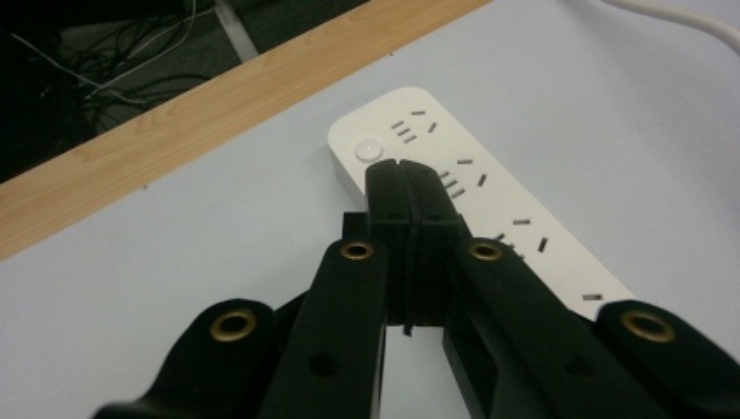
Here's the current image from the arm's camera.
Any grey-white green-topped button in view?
no
Give the pixel coordinates of a round button.
x=369, y=151
The spot at x=89, y=96 to the strip at x=531, y=217, how far (cm)? Roughly is fine.
173
